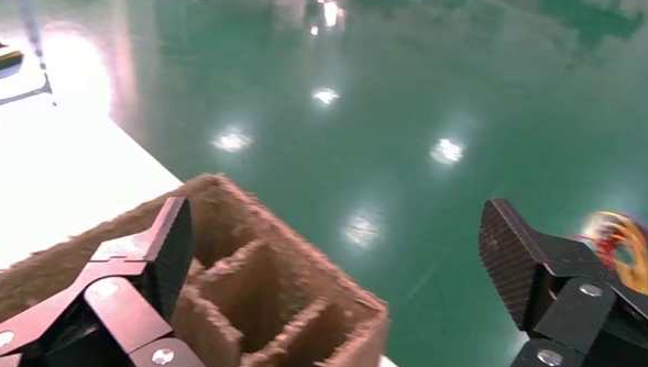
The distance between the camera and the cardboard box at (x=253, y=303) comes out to 0.52 m.
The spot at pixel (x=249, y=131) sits 2.26 m from the camera.
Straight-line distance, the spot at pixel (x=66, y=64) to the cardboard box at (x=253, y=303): 2.58 m.
